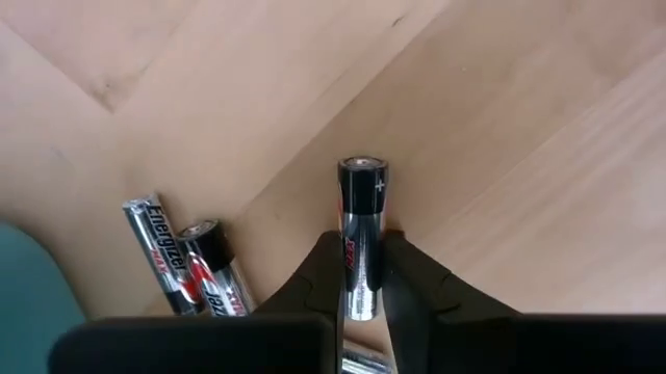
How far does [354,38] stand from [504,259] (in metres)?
0.07

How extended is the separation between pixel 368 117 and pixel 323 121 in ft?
0.04

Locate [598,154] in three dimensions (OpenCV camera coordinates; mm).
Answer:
(68, -9, 86)

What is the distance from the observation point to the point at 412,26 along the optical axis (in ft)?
0.26

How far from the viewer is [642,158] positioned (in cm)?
8.5

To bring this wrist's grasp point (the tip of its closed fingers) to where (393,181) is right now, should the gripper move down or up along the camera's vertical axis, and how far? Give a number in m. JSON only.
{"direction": "up", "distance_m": 0.022}

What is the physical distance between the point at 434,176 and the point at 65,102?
10.4 cm

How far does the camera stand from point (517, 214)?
0.302 feet

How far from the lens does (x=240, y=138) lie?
92mm

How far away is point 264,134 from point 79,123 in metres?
0.05

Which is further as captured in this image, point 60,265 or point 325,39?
point 60,265

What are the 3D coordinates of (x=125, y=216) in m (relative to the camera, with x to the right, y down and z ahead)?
(-0.065, 0.008, 0.103)

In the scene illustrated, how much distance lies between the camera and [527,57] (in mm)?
80

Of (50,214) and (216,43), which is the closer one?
(216,43)

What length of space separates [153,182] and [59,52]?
40 mm

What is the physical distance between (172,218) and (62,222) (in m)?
0.04

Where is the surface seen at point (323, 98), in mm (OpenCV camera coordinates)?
(-3, -24, 86)

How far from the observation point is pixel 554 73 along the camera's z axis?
8.0 cm

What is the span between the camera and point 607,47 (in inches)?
3.06

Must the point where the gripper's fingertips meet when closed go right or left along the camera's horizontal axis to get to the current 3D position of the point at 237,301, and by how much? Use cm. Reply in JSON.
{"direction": "left", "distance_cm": 3.9}

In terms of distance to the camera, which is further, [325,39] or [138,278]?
[138,278]

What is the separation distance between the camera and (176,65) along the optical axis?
87mm

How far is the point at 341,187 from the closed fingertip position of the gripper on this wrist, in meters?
0.03

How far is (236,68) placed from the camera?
0.09 m

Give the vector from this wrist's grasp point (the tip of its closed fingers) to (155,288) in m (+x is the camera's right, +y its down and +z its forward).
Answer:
(-0.070, 0.013, 0.001)
